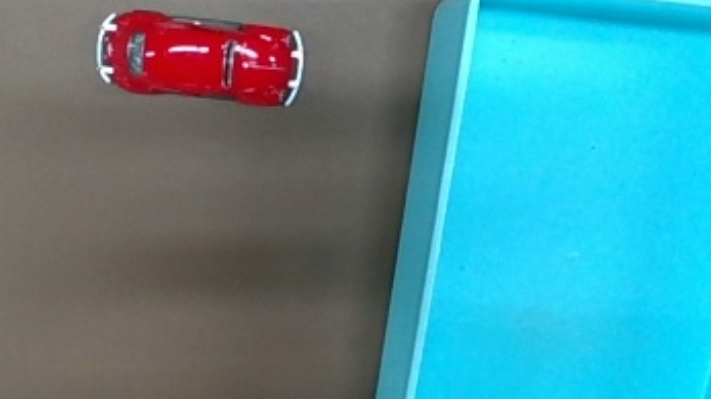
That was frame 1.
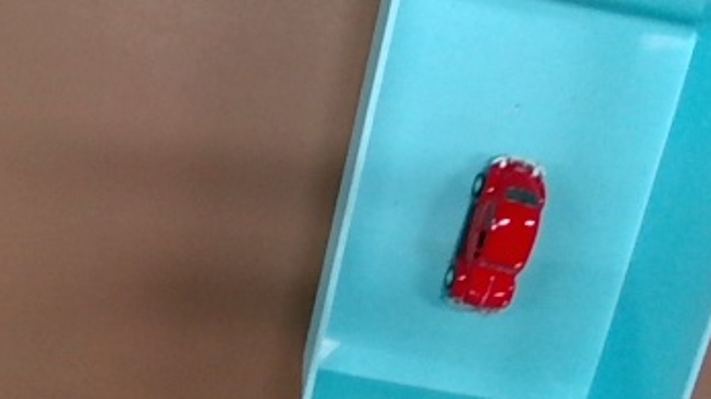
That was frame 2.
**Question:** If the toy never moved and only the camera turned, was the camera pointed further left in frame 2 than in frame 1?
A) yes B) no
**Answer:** A)

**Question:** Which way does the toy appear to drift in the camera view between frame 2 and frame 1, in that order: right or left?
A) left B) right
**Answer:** A)

